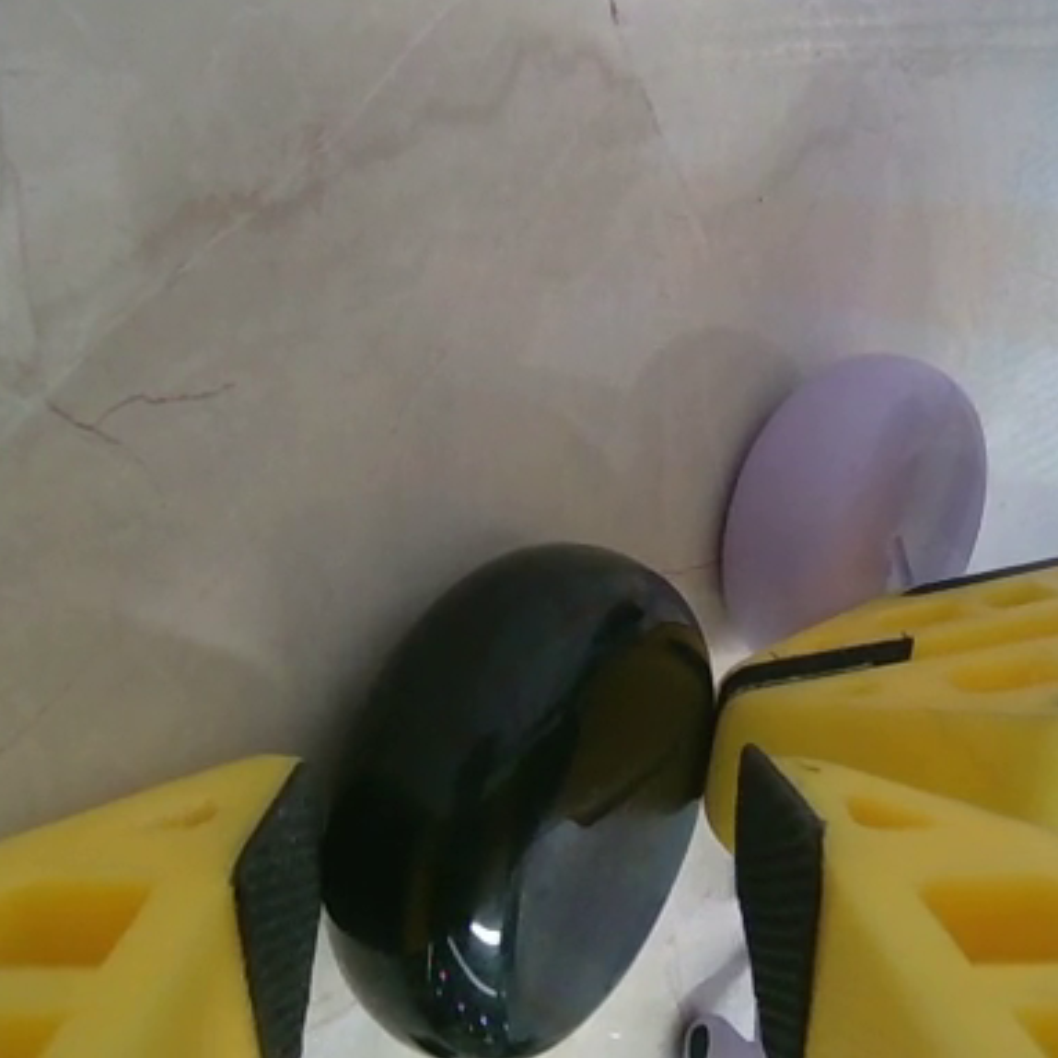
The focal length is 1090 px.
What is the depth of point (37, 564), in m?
0.08
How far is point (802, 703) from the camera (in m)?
0.11
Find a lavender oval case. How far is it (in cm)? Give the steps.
Position in the image: (860, 484)
Edge pixels: (803, 385), (881, 592)
Size in pixels = √((881 - 803)² + (592 - 385)²) = 221 px
Physical size ≈ 3.0 cm
Depth = focal length × physical size / size in pixels = 1090 × 3.0 / 221 = 14.8 cm
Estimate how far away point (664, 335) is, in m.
0.13
